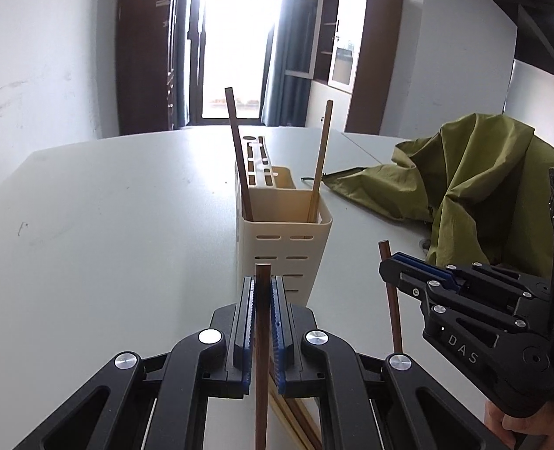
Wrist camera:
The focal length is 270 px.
- farthest of pixel [280, 109] and pixel [351, 363]: pixel [280, 109]
- distance pixel [241, 76] to the light chopstick at [321, 159] (mm): 3328
- the white table at [104, 238] camera distance (mm): 391
- pixel of the cream utensil holder: [284, 238]
- shallower of pixel [409, 167] and pixel [73, 371]: pixel [73, 371]
